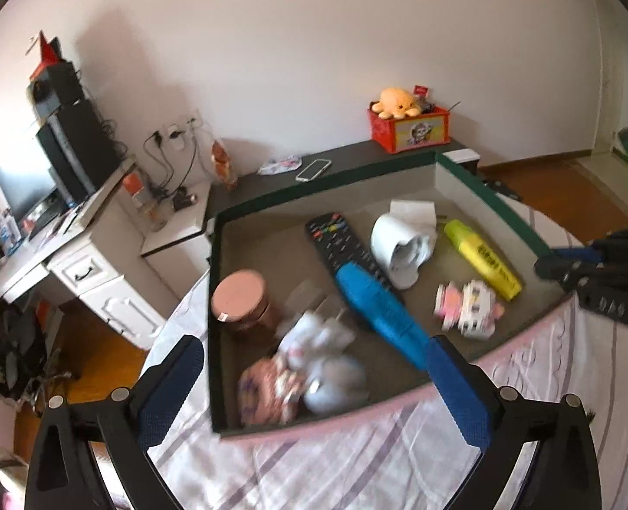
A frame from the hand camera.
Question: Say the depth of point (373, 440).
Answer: roughly 14.9 cm

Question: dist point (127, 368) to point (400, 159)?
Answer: roughly 144.2 cm

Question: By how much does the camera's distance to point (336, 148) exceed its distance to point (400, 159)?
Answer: roughly 90.7 cm

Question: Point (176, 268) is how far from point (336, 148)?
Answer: roughly 89.6 cm

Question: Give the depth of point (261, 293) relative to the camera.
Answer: roughly 19.2 cm

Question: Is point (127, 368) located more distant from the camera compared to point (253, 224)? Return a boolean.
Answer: true

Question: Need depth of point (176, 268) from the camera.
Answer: roughly 99.1 cm

